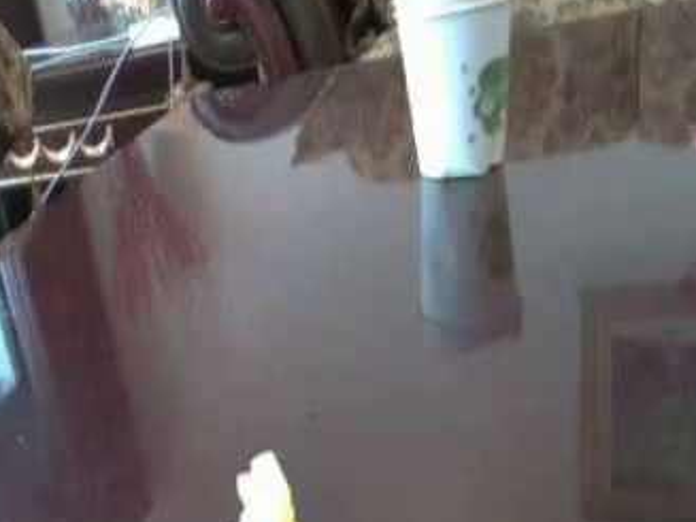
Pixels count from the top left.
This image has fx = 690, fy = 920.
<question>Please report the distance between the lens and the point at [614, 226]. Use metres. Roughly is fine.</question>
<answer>0.40</answer>
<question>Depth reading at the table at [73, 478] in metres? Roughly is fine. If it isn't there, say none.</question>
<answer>0.27</answer>
